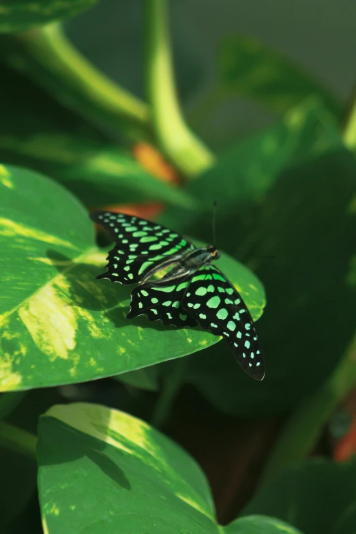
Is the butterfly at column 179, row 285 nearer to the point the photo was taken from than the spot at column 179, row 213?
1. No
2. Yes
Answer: 2
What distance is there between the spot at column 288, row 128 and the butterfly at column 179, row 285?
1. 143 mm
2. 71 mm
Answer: 1
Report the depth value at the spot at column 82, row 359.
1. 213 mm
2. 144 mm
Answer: 1
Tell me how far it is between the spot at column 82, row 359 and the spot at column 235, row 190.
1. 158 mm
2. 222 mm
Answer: 1
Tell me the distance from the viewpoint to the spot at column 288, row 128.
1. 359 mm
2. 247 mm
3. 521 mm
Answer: 1
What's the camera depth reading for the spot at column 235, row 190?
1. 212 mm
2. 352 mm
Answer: 2
